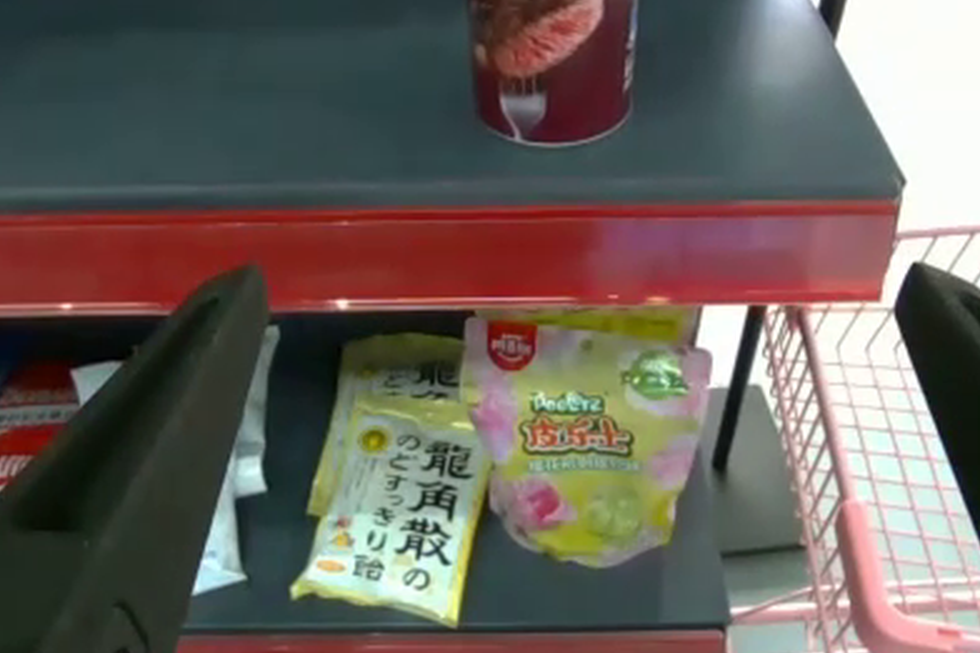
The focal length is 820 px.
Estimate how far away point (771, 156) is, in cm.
31.3
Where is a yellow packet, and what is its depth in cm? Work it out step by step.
Position in the image: (393, 544)
Opposite edges: (375, 603), (418, 400)
Apparent span = sqrt((418 - 375)**2 + (603 - 400)**2) = 208 px
Physical span ~ 17.8 cm
Depth = focal length * physical span / apparent span = 820 * 17.8 / 208 = 70.2 cm
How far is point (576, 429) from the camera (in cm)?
57.2
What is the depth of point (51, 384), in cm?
76.8
